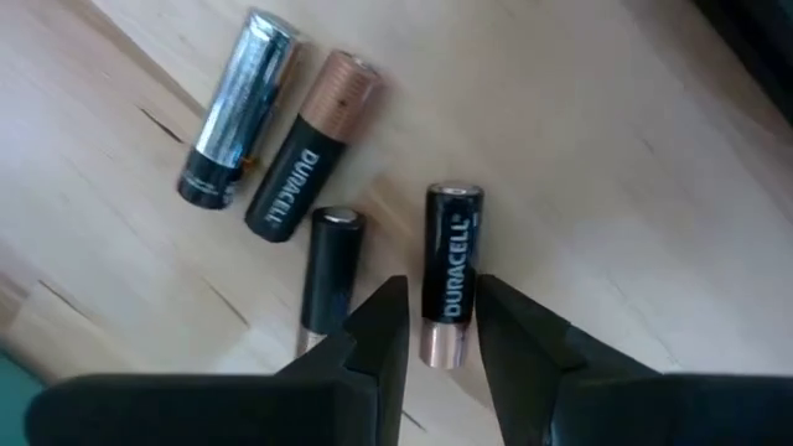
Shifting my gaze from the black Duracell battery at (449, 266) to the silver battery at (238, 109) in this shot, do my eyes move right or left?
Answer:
left
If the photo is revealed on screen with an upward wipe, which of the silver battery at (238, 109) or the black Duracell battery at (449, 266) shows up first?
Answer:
the black Duracell battery
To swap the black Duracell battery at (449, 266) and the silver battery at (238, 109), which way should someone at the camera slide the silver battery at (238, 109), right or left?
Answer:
right
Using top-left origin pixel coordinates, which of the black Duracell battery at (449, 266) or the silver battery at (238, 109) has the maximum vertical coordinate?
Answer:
the black Duracell battery
